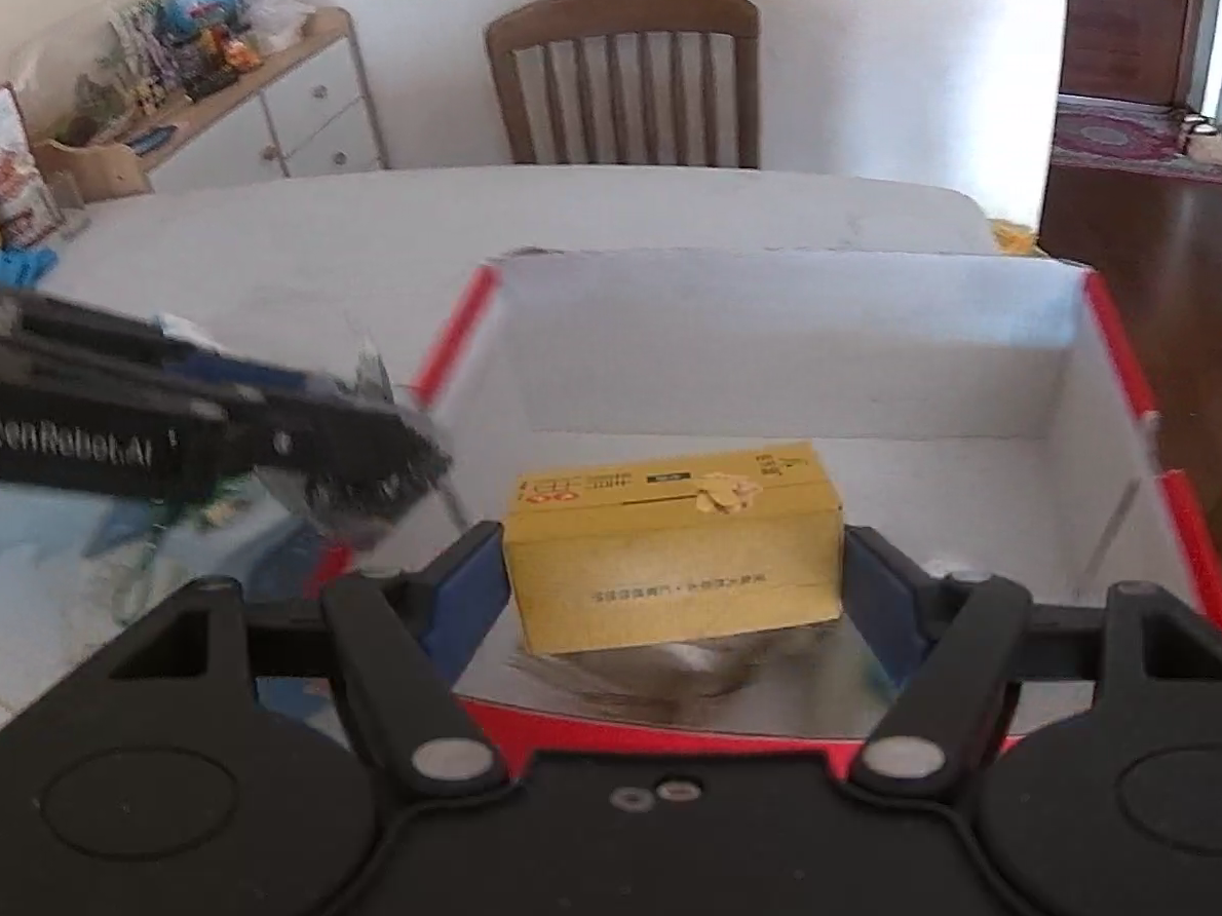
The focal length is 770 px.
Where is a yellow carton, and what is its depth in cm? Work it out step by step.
Pixel: (678, 544)
Endpoints: (508, 570), (843, 531)
Size in pixels = √((843 - 508)² + (570 - 531)²) = 337 px
True size ≈ 6.0 cm
Distance = focal length × true size / size in pixels = 770 × 6.0 / 337 = 13.7 cm
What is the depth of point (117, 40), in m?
0.97
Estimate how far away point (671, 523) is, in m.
0.13
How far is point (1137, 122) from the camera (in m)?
2.48
